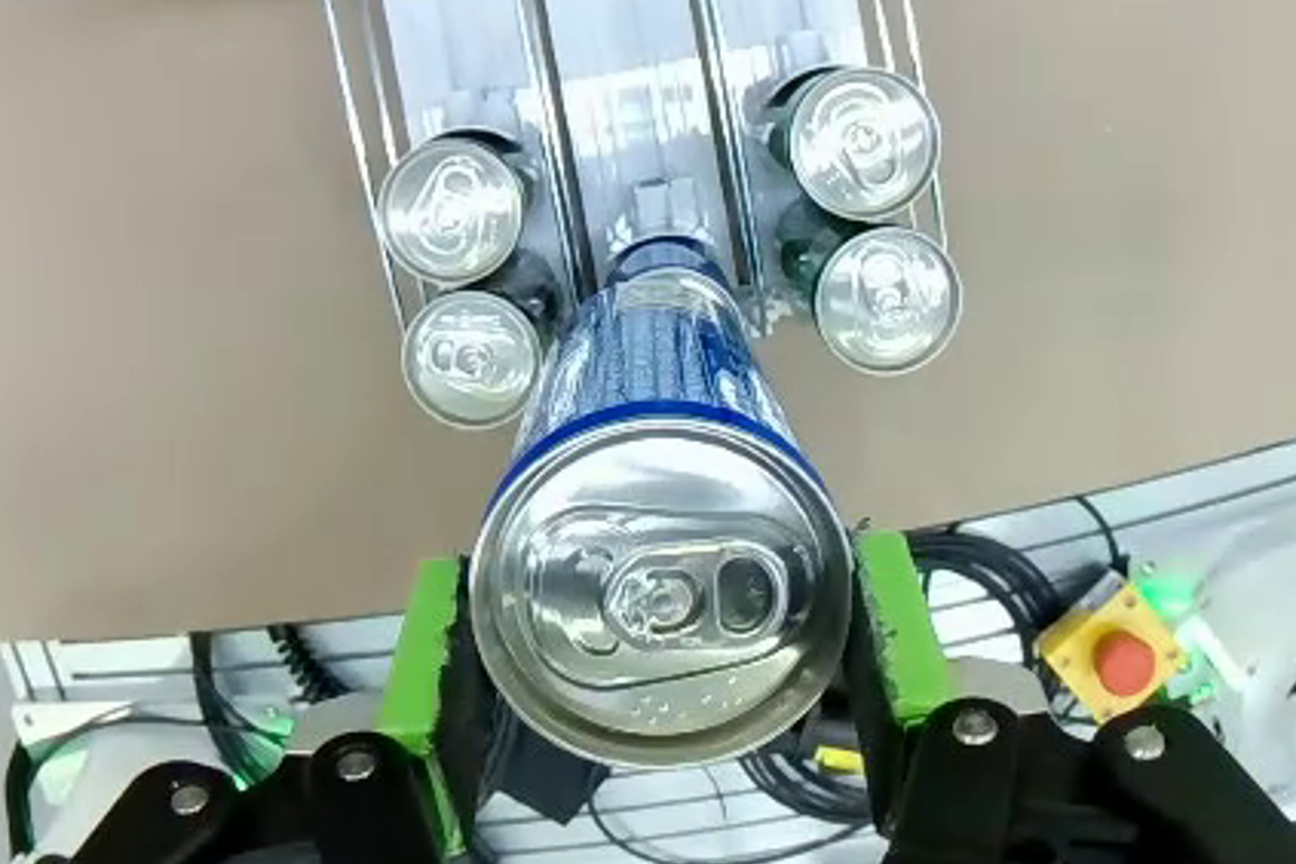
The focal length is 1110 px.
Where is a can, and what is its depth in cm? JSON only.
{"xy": [663, 549], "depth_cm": 13.3}
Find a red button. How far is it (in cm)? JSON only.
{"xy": [1125, 666], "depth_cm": 59.2}
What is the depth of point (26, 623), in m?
0.58
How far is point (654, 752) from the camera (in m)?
0.14
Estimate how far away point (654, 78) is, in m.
0.49
